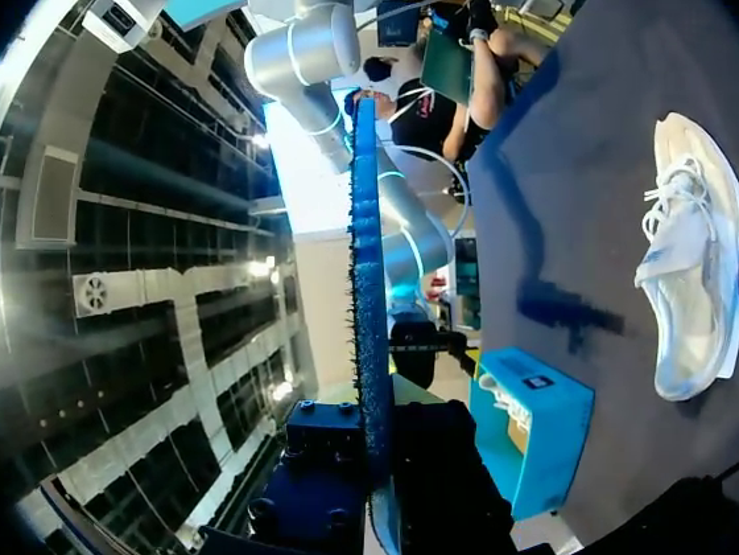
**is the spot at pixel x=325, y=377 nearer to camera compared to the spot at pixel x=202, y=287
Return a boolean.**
true

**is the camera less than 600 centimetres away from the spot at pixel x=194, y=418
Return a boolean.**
true

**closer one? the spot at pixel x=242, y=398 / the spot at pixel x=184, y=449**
the spot at pixel x=184, y=449

